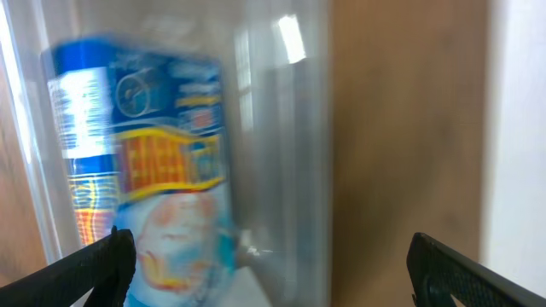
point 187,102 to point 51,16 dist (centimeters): 9.8
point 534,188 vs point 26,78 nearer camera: point 26,78
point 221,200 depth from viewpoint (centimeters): 19.6
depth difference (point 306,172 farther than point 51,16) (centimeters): 9.8
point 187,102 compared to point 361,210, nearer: point 187,102
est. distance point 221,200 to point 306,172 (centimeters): 10.0
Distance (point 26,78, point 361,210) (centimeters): 30.6
